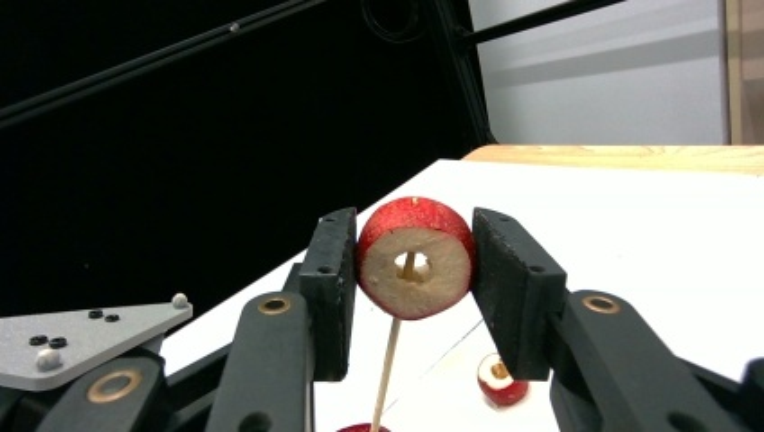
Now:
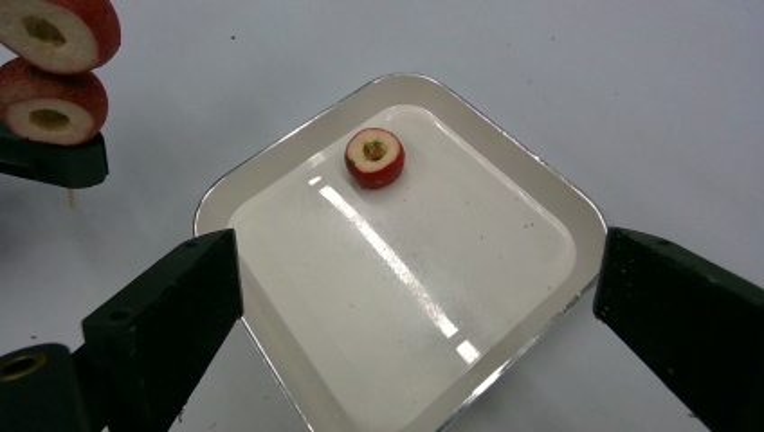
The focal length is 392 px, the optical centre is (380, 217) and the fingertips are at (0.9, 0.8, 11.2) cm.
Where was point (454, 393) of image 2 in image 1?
out of view
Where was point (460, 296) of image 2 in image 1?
out of view
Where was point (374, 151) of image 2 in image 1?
[499, 372]
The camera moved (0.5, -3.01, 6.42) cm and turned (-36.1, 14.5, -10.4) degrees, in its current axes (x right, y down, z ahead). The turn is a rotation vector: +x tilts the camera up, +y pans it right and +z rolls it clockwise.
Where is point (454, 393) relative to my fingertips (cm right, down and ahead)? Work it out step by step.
Match in image 1: out of view, so can't triangulate
Estimated depth ≈ 14.9 cm
Right of the camera = (x - centre x) · depth / focal length = (454 - 380) · 14.9 / 392 = 2.8 cm
Down from the camera = (y - centre y) · depth / focal length = (393 - 217) · 14.9 / 392 = 6.7 cm
Offset = (right, down, depth) - fingertips = (2.8, 6.7, 14.9) - (0.9, 0.8, 11.2) = (1.9, 5.9, 3.7) cm
Between the fingers? no
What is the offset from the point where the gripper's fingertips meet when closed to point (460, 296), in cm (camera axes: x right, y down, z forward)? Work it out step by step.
Match in image 1: out of view, so can't triangulate
Estimated depth ≈ 17.3 cm
Right of the camera = (x - centre x) · depth / focal length = (460 - 380) · 17.3 / 392 = 3.5 cm
Down from the camera = (y - centre y) · depth / focal length = (296 - 217) · 17.3 / 392 = 3.5 cm
Offset = (right, down, depth) - fingertips = (3.5, 3.5, 17.3) - (0.9, 0.8, 11.2) = (2.6, 2.7, 6.1) cm
Between the fingers? no
